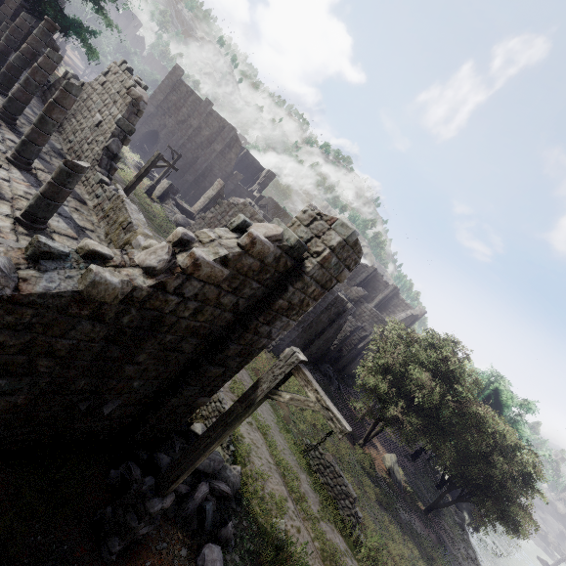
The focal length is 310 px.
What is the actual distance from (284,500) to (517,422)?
2944 cm

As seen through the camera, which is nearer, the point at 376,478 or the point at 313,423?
the point at 313,423

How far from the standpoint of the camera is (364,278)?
158 ft

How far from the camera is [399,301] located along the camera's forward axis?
46.1 meters

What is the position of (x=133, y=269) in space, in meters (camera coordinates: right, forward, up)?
(-2.23, 4.71, 0.21)

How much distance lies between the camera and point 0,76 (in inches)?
539

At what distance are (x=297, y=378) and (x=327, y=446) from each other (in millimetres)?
12844

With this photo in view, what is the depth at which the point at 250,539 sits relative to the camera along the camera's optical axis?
8181mm

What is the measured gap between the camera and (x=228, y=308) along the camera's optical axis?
6252 mm

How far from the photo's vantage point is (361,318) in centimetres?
3853

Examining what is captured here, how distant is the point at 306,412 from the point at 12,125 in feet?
59.9

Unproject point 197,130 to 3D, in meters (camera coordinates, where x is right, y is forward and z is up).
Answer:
(-11.85, 43.35, 21.40)

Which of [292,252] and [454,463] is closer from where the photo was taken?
[292,252]

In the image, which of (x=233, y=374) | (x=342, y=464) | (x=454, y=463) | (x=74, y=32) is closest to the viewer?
(x=233, y=374)

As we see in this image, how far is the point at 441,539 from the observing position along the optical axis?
67.4 feet

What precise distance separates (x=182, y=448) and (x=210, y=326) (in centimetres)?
421

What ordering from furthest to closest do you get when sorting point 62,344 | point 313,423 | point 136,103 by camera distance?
point 313,423 > point 136,103 > point 62,344

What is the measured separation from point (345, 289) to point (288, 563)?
110 feet

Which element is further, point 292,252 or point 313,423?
point 313,423

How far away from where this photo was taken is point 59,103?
9.85m

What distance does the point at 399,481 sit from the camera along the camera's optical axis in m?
21.4

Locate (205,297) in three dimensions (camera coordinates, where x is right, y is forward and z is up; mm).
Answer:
(-1373, 5617, -252)

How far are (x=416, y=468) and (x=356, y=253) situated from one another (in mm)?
31798
